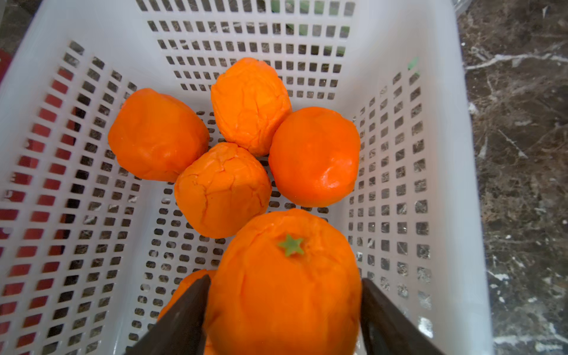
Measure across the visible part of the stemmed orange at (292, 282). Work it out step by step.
True size ≈ 6.1 cm
Edge pixels: (211, 282), (360, 282)
Apparent size = 360 − 211 = 149 px
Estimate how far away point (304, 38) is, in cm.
15.1
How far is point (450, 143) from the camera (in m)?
0.093
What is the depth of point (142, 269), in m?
0.187
